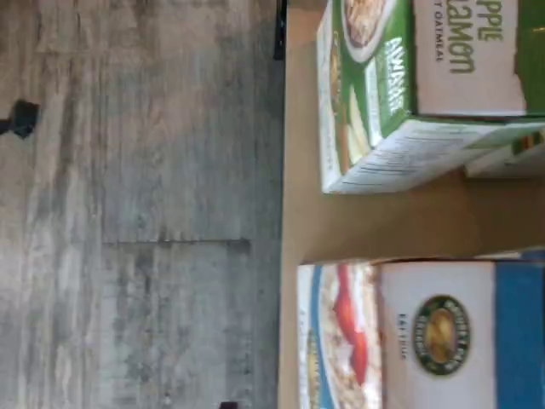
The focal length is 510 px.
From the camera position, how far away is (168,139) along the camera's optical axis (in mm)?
476

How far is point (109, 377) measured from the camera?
44.8 centimetres

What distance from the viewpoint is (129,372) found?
449mm

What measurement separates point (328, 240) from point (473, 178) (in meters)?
0.12

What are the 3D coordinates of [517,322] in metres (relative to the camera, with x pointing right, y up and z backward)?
(0.087, -0.040, -0.189)

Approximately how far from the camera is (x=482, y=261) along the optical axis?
7.48 inches

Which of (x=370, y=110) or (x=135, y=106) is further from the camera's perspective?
(x=135, y=106)

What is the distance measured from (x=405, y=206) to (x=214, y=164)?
181mm

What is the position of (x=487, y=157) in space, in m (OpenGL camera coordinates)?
(0.143, 0.039, -0.355)

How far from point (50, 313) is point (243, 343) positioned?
6.75 inches

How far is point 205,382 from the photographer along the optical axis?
451mm

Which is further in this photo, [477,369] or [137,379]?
[137,379]

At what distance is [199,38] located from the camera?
0.49 metres

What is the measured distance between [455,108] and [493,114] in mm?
15

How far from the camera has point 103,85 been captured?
1.577ft

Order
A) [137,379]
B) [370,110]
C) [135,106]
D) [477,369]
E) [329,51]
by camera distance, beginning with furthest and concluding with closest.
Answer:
1. [135,106]
2. [137,379]
3. [329,51]
4. [370,110]
5. [477,369]

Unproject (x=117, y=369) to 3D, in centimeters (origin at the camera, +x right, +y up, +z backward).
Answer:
(-14.1, -13.5, -45.0)

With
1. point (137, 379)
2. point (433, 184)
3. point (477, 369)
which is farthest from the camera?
point (137, 379)

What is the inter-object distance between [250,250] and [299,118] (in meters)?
0.13

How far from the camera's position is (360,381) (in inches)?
8.34

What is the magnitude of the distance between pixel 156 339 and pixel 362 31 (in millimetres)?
321

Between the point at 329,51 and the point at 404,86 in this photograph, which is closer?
the point at 404,86

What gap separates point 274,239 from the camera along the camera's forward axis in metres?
0.47
